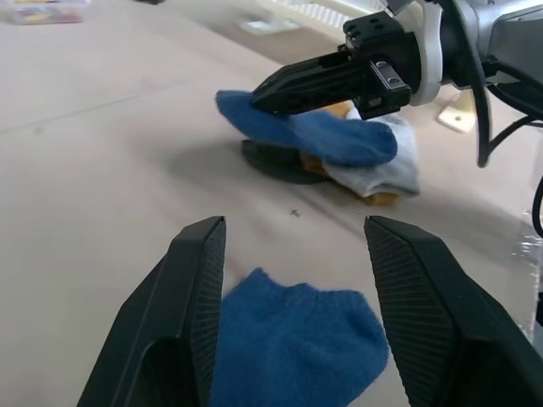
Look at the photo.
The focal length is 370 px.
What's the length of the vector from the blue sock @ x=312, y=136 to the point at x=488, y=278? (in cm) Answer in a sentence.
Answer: The distance is about 16.8 centimetres.
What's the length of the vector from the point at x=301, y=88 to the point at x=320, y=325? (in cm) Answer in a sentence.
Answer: The distance is about 15.5 centimetres.
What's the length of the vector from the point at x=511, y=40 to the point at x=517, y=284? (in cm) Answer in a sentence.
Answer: The distance is about 17.0 centimetres.
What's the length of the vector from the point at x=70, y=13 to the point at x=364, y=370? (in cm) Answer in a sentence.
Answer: The distance is about 51.7 centimetres.
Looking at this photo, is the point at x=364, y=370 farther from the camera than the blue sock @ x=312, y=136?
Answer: No.
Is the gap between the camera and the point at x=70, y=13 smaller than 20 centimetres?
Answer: No.
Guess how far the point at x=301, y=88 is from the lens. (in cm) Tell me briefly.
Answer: 25.4 centimetres.
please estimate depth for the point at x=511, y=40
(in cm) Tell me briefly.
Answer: Roughly 22.7 centimetres from the viewpoint.
